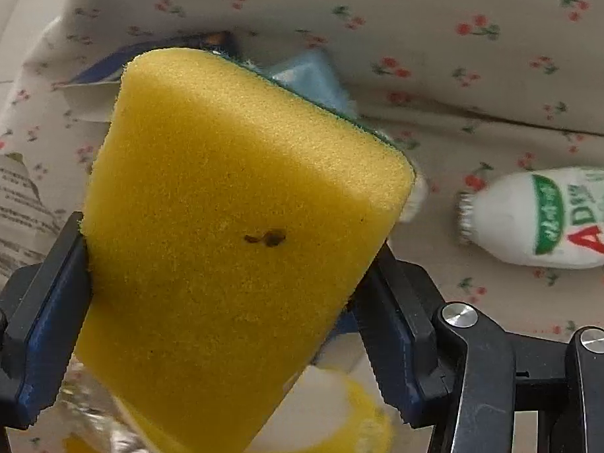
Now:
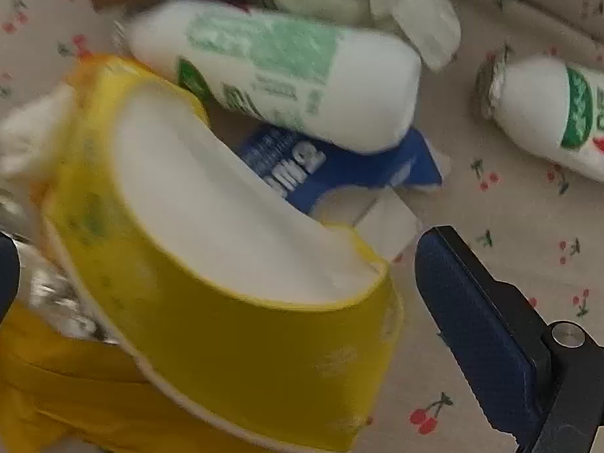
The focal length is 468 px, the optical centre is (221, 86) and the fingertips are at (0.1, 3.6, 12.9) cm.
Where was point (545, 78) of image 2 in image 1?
[510, 198]
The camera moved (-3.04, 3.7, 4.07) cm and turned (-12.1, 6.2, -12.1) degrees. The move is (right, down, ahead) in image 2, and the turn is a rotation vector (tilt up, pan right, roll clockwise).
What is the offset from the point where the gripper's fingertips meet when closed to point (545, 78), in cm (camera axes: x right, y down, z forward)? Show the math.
In image 1: (510, 198)
Lens distortion: too large to triangulate
Depth by eye ≈ 15.1 cm
Right of the camera ≈ 12.6 cm
Down from the camera ≈ -0.3 cm
Offset = (right, down, depth) − fingertips = (12.6, -0.3, 15.1) − (0.1, 3.6, 12.9) = (12.5, -3.9, 2.2) cm
If I closed now, would that point be between the fingertips? no
